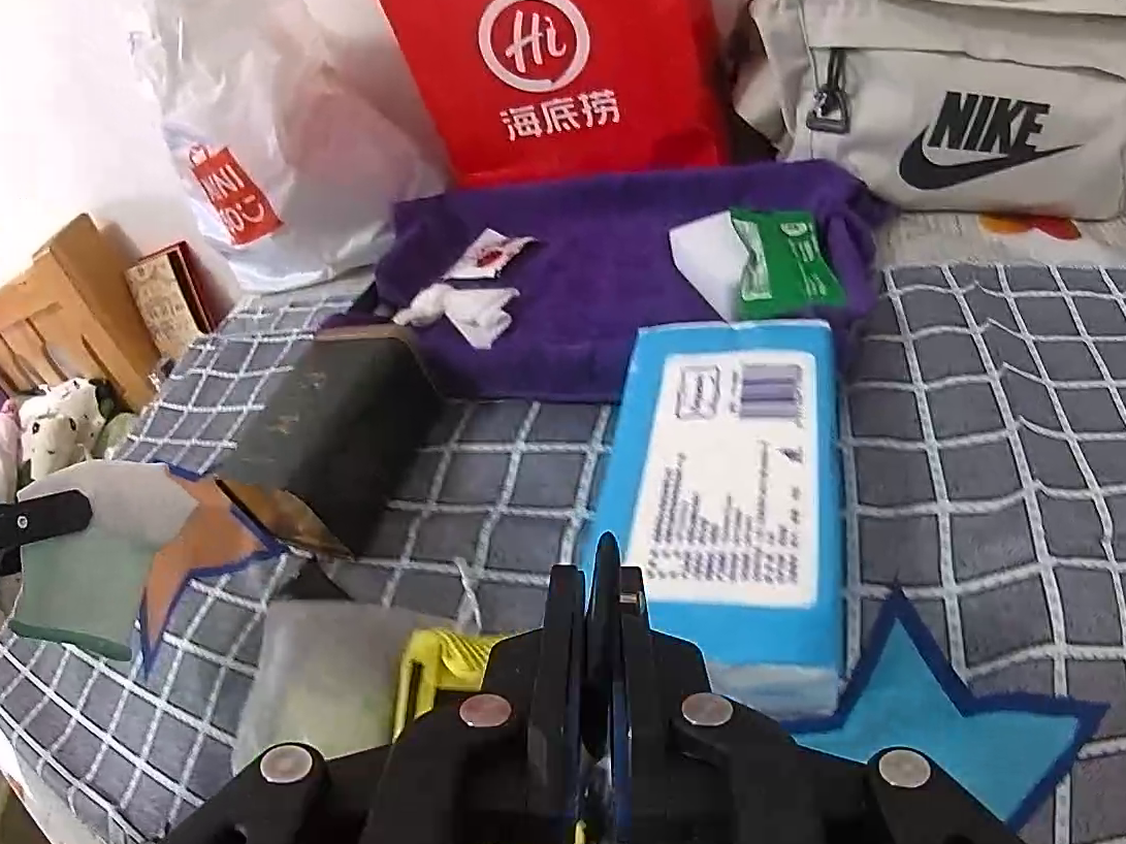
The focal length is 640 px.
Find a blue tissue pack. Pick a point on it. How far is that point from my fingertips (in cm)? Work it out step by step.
Where the fingertips would meet: at (600, 597), depth ≈ 12.9 cm
Blue tissue pack: at (722, 477), depth ≈ 22.4 cm
Forward = object depth - fingertip depth = 22.4 - 12.9 = 9.5 cm
Right of the fingertips ≈ 4.5 cm
Down from the fingertips ≈ -1.7 cm
Total distance = sqrt(forward^2 + right^2 + down^2) = sqrt(9.5^2 + 4.5^2 + (-1.7)^2) = 10.6 cm
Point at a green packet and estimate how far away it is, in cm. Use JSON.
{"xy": [785, 277], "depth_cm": 31.7}
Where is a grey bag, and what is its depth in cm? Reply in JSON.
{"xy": [980, 95], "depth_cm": 32.8}
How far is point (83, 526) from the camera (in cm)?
21.6
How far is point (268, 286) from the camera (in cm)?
56.6
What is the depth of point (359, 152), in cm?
47.2
